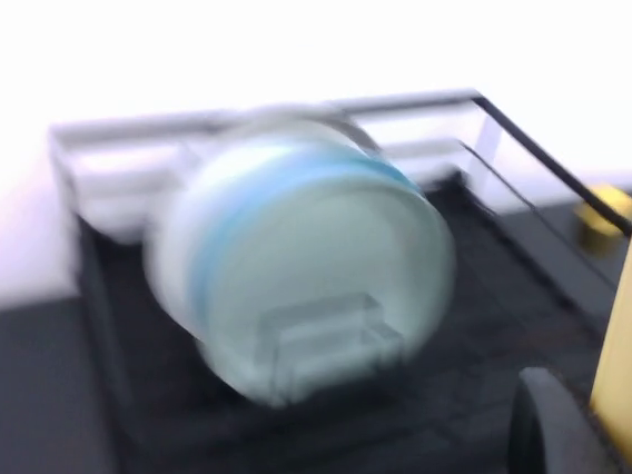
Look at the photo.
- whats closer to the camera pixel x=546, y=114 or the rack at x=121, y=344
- The rack at x=121, y=344
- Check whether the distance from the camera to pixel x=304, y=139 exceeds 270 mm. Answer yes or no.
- Yes
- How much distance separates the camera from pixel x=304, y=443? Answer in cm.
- 50.9 cm
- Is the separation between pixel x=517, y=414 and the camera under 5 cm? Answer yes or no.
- No
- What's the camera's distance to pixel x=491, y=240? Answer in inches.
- 29.1 in
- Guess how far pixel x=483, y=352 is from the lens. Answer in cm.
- 60.1 cm
